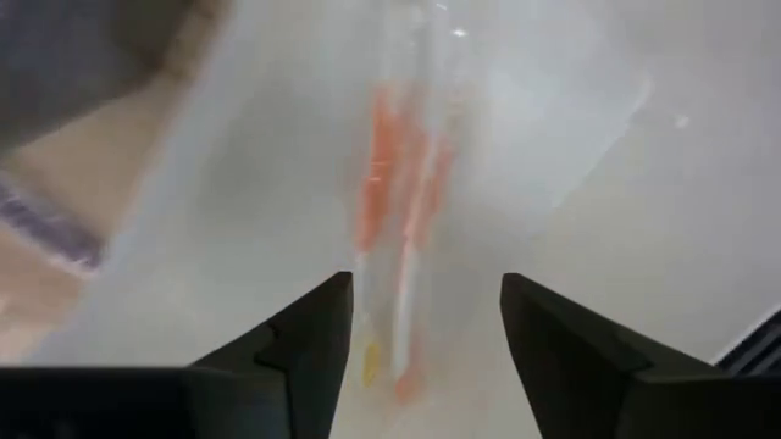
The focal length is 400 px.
The distance separating the orange-handled toothbrush at (376, 195) from the fingertips is 5.6 centimeters.
